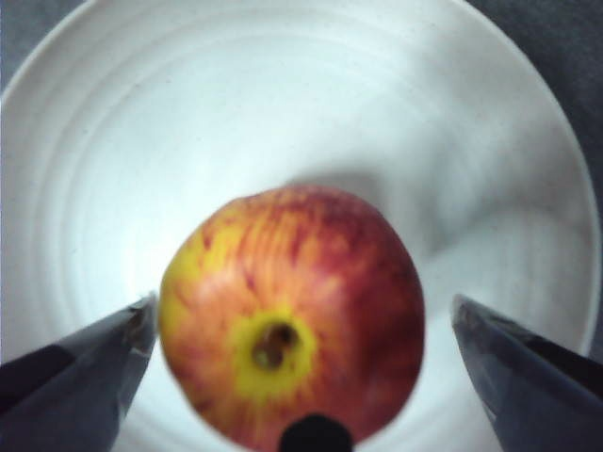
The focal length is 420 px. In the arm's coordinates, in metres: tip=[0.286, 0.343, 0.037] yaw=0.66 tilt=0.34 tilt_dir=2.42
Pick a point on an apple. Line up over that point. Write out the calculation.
Apple: at (291, 358)
Going straight down, the gripper lands at: (308, 306)
Gap right in the picture ≈ -0.002 m
Gap up in the picture ≈ -0.003 m
Picture right, in the arm's axes = (cos(yaw), sin(yaw)) = (cos(0.66), sin(0.66)) = (0.790, 0.613)
Picture up, in the arm's axes = (-sin(yaw), cos(yaw)) = (-0.613, 0.790)
Move = gap right × picture right + gap up × picture up = -0.002 × (0.790, 0.613) + (-0.003) × (-0.613, 0.790) = (0.000, -0.004) m
New position = tip + move = (0.286, 0.343) + (0.000, -0.004) = (0.286, 0.339) m
Length of the move = √(0.000² + (-0.004)²) = 0.004 m
Lined up before moving (within 0.02 m)? 0.004 < 0.02, so yes
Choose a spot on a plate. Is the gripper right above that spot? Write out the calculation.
Plate: at (141, 141)
Going straight down, the gripper lands at: (308, 306)
Gap right in the picture ≈ -0.065 m
Gap up in the picture ≈ 0.054 m
Picture right, in the arm's axes = (cos(yaw), sin(yaw)) = (cos(0.66), sin(0.66)) = (0.790, 0.613)
Picture up, in the arm's axes = (-sin(yaw), cos(yaw)) = (-0.613, 0.790)
Move = gap right × picture right + gap up × picture up = -0.065 × (0.790, 0.613) + 0.054 × (-0.613, 0.790) = (-0.084, 0.003) m
New position = tip + move = (0.286, 0.343) + (-0.084, 0.003) = (0.202, 0.346) m
Length of the move = √((-0.084)² + 0.003²) = 0.084 m
Lined up (within 0.02 m)? 0.084 ≥ 0.02, so no
